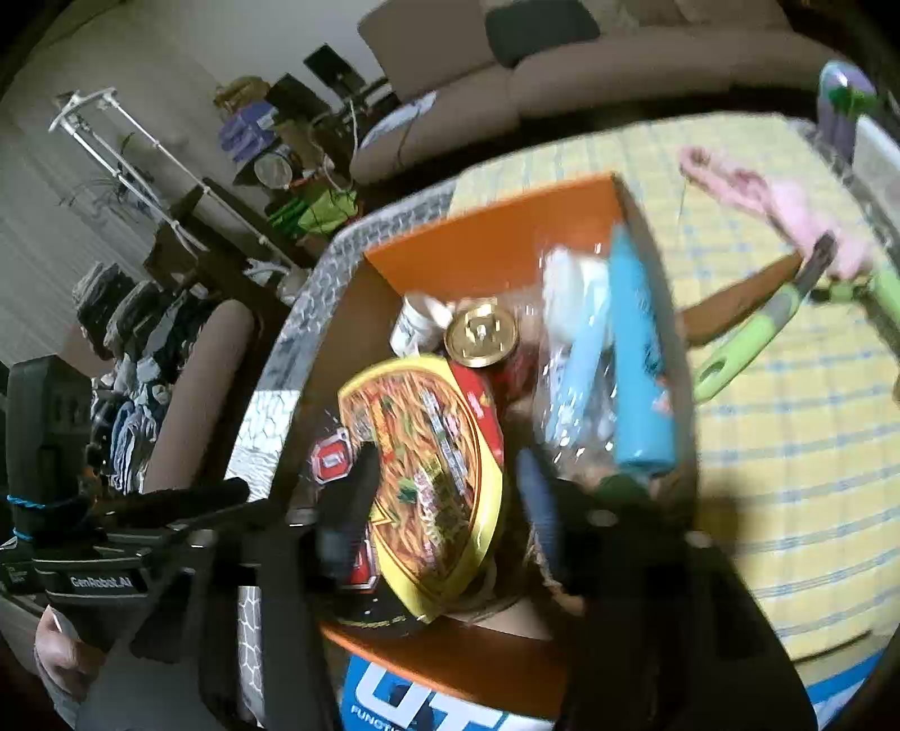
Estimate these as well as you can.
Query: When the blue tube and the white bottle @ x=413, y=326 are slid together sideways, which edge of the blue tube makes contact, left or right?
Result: left
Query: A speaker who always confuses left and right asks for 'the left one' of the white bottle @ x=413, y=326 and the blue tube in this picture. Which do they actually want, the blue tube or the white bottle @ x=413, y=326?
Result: the blue tube
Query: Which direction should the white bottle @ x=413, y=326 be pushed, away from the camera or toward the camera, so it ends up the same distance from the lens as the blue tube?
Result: toward the camera
